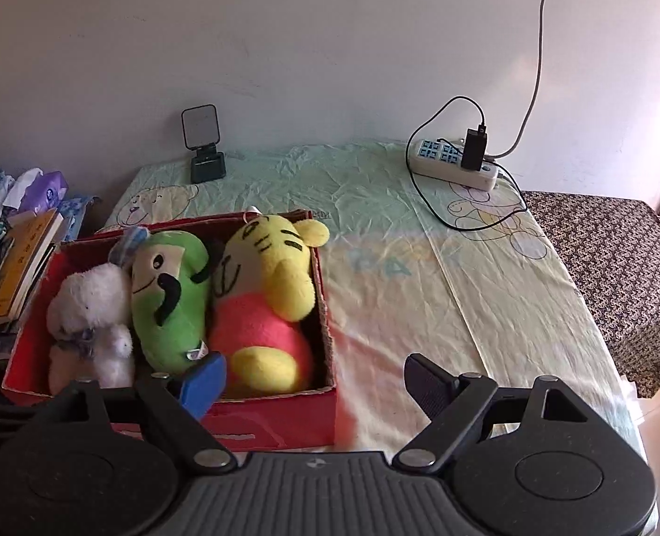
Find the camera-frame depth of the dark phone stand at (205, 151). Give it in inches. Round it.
Roughly 26 in from the viewpoint.
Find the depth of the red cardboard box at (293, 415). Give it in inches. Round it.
Roughly 9 in from the viewpoint.
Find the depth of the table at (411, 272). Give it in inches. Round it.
Roughly 18 in from the viewpoint.
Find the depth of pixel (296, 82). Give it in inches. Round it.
Roughly 24 in from the viewpoint.
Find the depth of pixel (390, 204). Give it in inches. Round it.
Roughly 22 in from the viewpoint.
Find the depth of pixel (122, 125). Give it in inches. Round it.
Roughly 24 in from the viewpoint.
